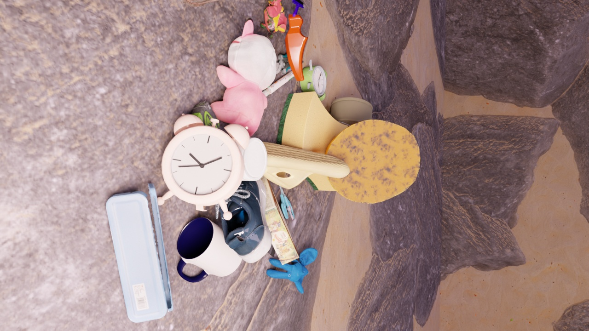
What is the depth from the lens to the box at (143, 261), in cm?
67.1
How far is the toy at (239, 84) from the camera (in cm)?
85.7
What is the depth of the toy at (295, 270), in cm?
104.4
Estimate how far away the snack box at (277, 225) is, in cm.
90.6
